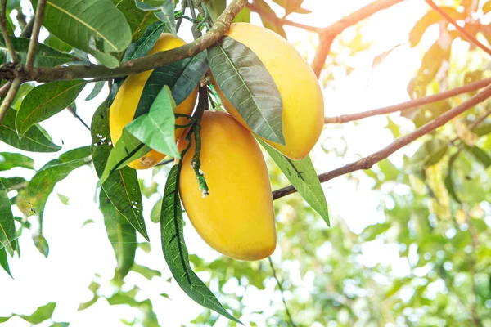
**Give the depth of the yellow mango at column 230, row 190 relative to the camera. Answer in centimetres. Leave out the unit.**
64.6

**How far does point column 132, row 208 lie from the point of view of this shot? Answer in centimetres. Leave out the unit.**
71.9

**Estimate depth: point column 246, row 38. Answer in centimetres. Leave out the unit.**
64.4

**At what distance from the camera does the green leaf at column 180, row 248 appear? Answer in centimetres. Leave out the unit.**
68.8

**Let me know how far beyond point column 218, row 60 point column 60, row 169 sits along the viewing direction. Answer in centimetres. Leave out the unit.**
17.2

